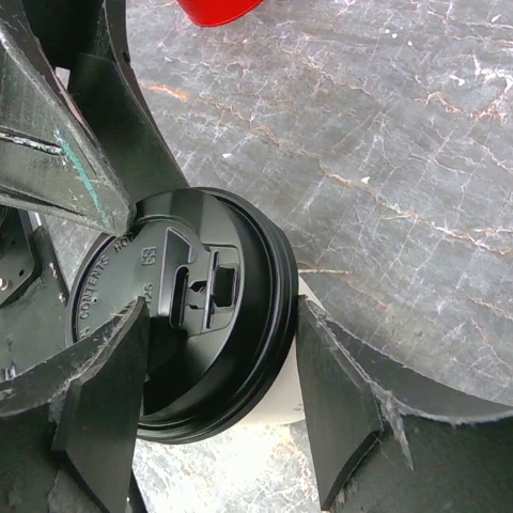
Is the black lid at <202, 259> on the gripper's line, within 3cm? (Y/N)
Y
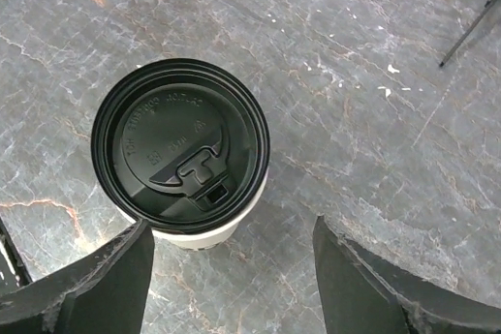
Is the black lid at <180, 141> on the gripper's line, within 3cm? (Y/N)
N
